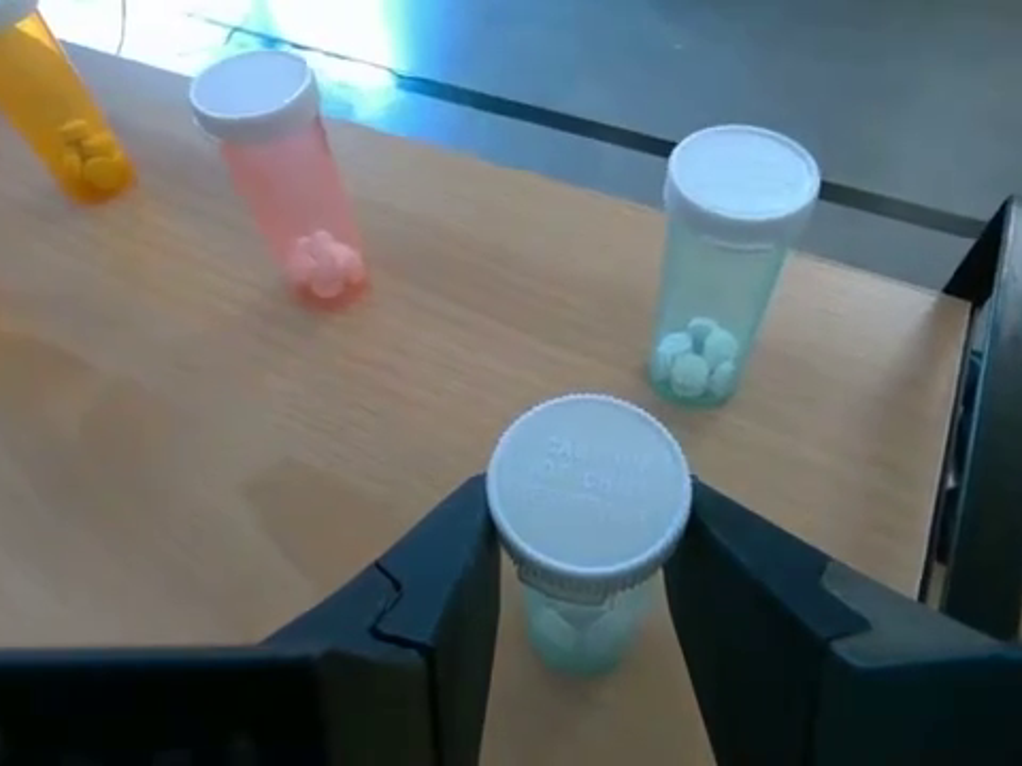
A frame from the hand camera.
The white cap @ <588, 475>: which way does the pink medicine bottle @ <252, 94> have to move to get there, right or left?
right
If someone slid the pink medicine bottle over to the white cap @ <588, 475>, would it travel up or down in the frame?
down
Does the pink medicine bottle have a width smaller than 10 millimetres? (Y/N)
N
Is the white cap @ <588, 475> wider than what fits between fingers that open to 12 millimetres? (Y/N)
Y
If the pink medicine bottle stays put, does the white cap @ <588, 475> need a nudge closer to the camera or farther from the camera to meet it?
farther
